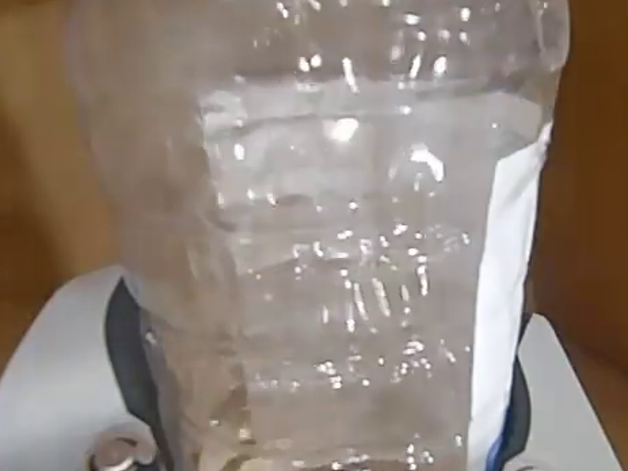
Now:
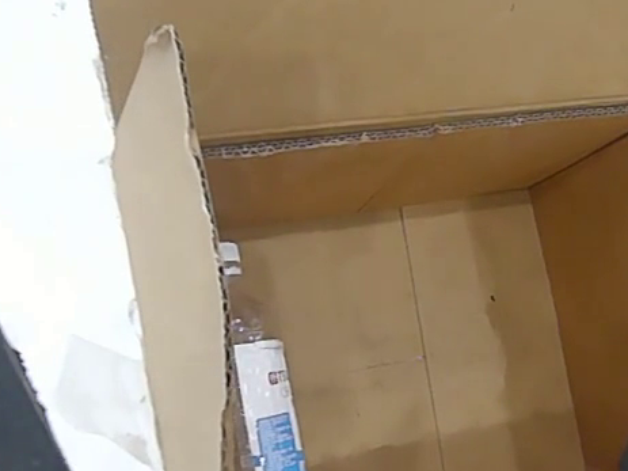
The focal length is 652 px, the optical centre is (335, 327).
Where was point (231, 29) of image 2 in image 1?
out of view
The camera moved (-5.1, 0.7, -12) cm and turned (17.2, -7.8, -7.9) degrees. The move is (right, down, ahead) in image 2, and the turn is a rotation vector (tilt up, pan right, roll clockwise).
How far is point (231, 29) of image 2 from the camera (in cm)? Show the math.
In image 1: out of view, so can't triangulate
Depth: about 25.0 cm
